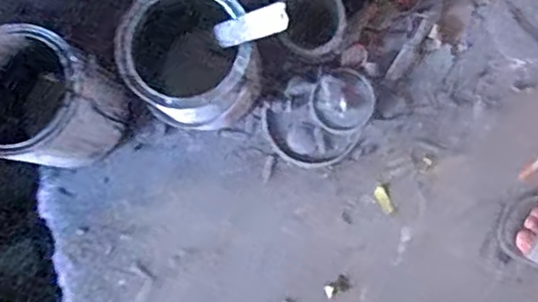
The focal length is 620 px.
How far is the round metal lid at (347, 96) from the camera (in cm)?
93.5
